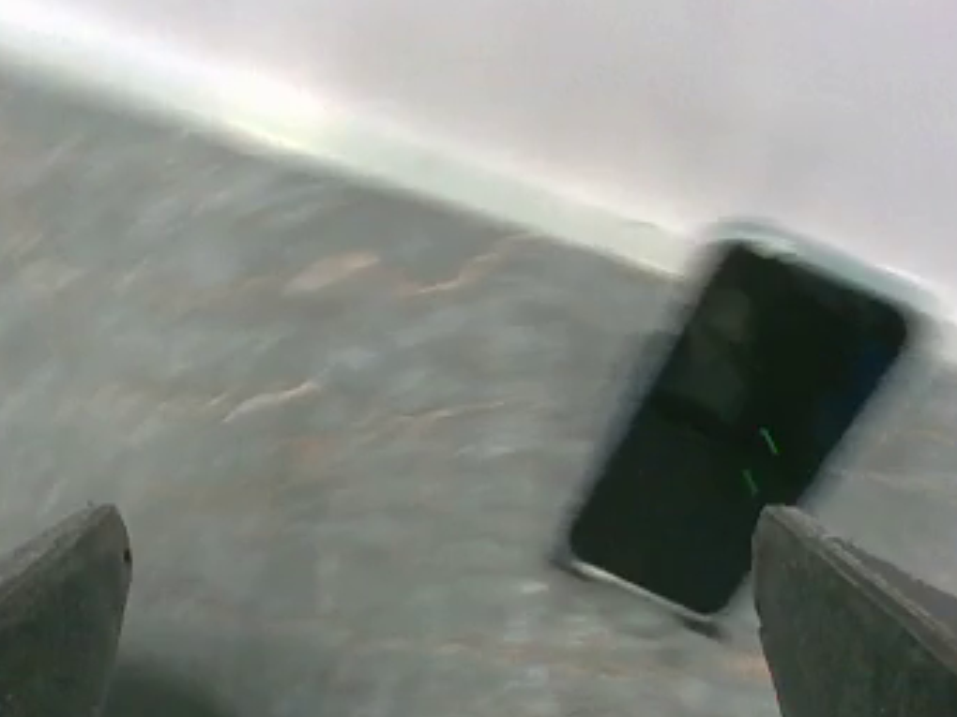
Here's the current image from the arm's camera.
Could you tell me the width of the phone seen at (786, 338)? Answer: 7.0 centimeters
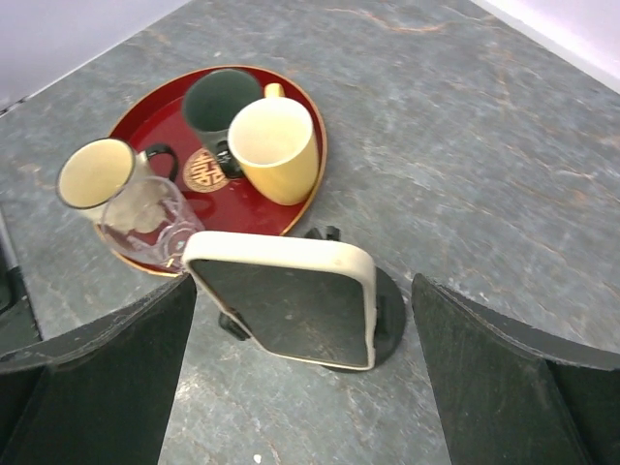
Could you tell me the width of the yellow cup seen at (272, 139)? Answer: 10.4 centimeters
